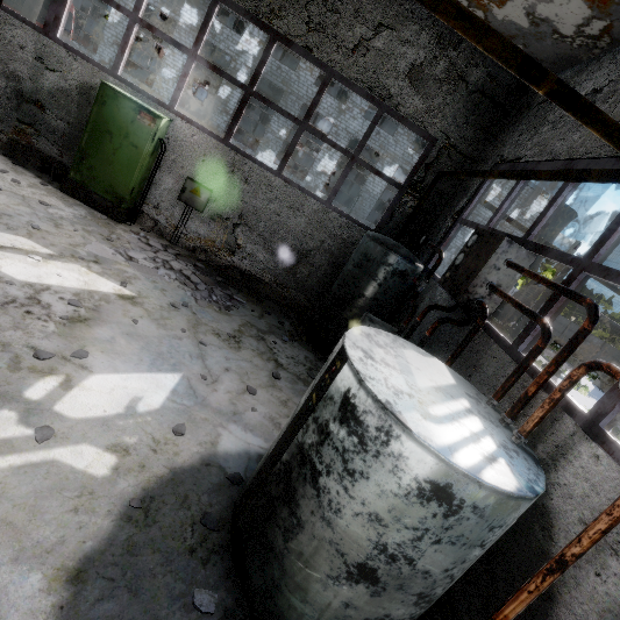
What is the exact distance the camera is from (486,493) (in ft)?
7.88

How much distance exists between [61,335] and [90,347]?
35cm

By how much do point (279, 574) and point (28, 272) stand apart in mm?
5075

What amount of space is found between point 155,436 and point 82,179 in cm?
662

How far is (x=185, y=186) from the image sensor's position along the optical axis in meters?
8.46

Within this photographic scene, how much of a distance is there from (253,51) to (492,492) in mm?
33022

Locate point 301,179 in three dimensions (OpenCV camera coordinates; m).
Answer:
(-0.61, -10.94, 30.78)

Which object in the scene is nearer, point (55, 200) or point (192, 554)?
point (192, 554)

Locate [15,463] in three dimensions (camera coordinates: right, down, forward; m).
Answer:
(-2.41, 1.25, 3.22)

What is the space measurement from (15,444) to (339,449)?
9.15 feet

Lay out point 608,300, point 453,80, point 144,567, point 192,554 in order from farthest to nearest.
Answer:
point 608,300
point 453,80
point 192,554
point 144,567

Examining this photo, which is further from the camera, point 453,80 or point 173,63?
point 173,63

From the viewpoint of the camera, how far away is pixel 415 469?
8.04 ft

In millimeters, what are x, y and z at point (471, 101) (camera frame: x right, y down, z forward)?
(3466, -4455, 7639)

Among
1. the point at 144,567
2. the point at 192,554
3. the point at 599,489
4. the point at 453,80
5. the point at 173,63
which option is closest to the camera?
the point at 599,489

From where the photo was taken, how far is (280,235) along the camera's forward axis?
8821 millimetres

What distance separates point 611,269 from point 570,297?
530 millimetres

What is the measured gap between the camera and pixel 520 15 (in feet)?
18.6

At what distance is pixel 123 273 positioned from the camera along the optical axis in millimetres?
6651

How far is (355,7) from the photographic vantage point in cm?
716

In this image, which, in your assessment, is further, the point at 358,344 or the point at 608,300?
the point at 608,300

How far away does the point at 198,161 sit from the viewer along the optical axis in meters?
8.32

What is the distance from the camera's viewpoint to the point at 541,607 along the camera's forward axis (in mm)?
2635
